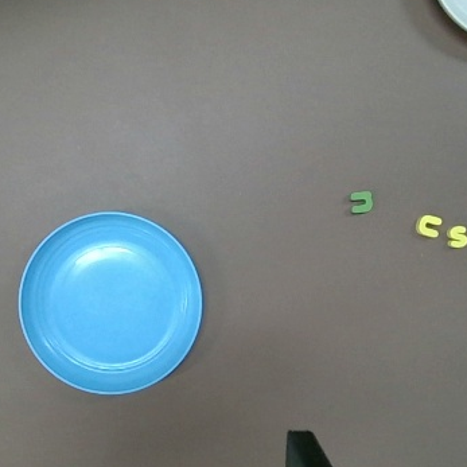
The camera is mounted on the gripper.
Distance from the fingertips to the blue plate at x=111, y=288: 42 centimeters.
